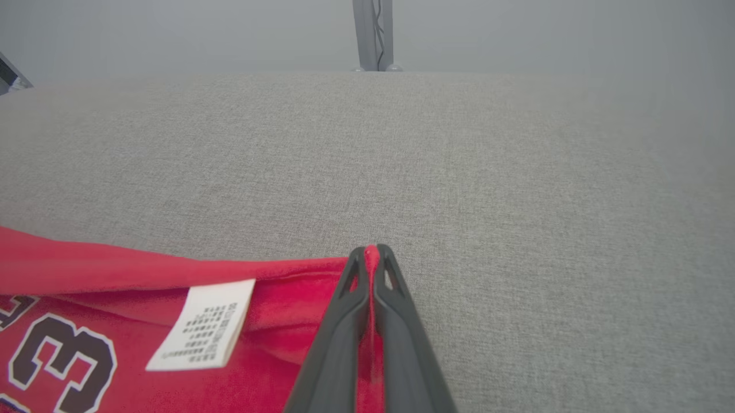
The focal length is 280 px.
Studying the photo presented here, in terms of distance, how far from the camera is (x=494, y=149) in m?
0.21

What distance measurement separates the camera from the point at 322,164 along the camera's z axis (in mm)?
211

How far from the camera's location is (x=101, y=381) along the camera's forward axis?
134 mm

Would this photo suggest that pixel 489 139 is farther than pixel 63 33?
No

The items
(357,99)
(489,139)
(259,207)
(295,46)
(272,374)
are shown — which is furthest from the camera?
(295,46)

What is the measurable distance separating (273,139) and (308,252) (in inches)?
4.89

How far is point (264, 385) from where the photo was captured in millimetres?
122

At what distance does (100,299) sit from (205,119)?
0.19m

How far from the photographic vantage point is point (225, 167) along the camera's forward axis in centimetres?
21.7

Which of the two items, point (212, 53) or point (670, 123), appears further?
point (212, 53)

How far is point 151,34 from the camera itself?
1.944 feet

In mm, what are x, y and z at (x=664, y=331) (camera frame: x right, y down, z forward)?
(146, 51, 132)

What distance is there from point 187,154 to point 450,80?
0.26 meters

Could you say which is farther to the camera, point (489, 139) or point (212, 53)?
point (212, 53)

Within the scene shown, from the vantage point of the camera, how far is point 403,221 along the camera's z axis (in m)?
0.17

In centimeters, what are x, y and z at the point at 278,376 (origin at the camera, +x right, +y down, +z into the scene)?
(-3.8, 6.2, 11.8)

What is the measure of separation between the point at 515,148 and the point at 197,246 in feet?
0.75

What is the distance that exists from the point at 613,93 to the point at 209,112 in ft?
1.27

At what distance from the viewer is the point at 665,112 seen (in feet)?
0.77

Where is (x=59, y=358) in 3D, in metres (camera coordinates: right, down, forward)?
(-0.165, 0.069, 0.142)

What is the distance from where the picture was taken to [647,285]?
14.5cm

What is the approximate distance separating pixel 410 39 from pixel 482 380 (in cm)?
58.7

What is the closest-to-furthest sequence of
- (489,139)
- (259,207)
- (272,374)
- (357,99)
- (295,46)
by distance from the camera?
(272,374)
(259,207)
(489,139)
(357,99)
(295,46)
